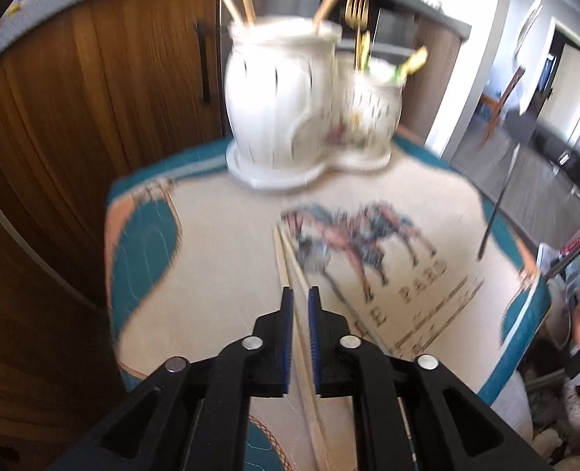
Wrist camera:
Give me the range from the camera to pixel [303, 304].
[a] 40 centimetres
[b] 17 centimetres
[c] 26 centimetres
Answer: b
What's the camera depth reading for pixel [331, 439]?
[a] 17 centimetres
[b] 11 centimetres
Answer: b
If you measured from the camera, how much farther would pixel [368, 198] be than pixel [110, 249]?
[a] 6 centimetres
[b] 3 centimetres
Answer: a
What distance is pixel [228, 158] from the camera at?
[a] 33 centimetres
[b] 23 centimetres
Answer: b
